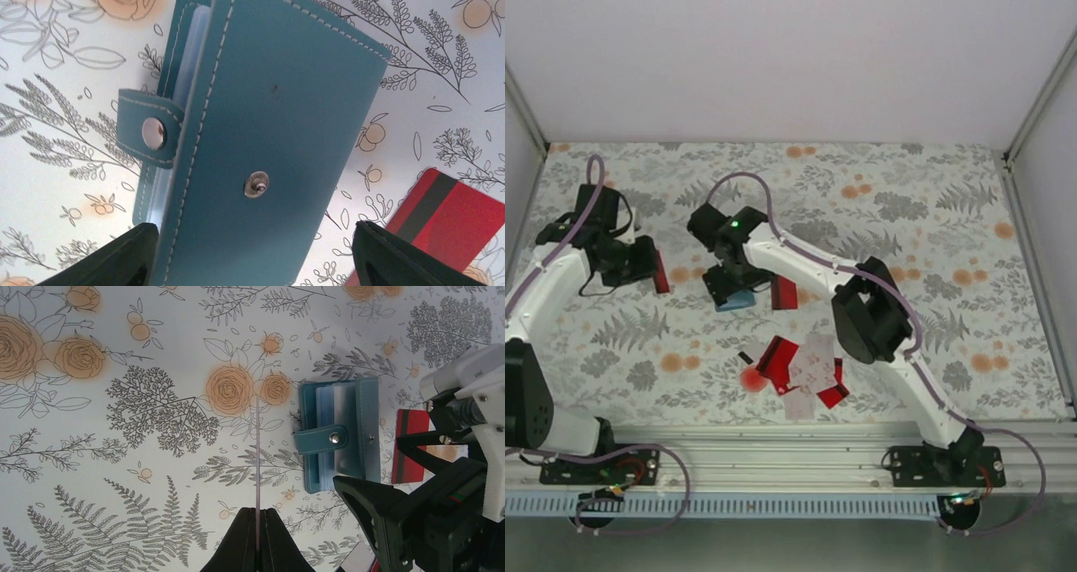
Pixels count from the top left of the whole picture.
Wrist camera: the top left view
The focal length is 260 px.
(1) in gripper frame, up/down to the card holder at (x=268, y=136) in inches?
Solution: Up 1.7 in
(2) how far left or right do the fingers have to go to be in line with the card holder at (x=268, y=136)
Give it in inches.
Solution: Right 0.1 in
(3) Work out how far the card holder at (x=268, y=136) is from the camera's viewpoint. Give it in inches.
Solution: 2.8 in
